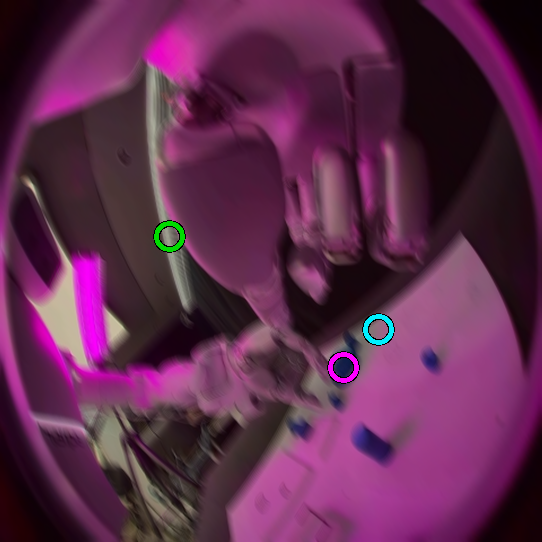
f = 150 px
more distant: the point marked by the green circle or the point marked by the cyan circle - The point marked by the green circle
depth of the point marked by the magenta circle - 22.9 centimeters
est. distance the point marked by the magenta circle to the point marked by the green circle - 223.3 centimeters
